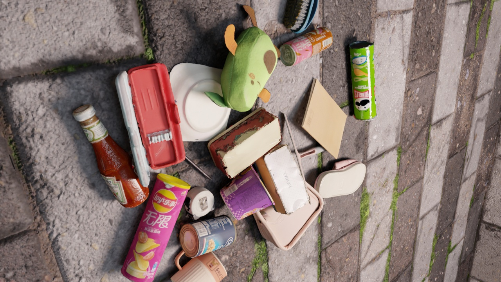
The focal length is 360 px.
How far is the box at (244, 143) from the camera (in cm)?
82.0
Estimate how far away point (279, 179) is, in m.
0.88
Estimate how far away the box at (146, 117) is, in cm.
64.7
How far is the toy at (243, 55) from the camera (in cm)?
76.1
